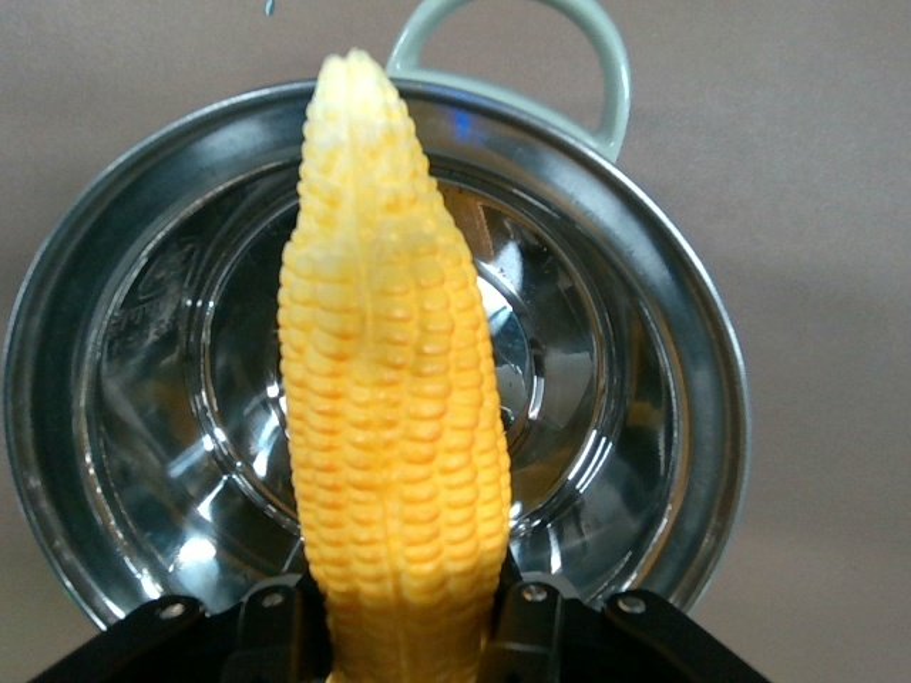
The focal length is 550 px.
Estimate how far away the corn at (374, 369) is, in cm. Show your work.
Actual size ≈ 4.2 cm
Edges: (283, 379), (493, 358)
Size in pixels = √((493 − 283)² + (379 − 358)²) = 211 px
Distance from the camera = focal length × actual size / size in pixels = 550 × 4.2 / 211 = 10.9 cm
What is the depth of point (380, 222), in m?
0.10
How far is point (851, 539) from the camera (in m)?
0.34
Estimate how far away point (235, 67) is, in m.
0.27
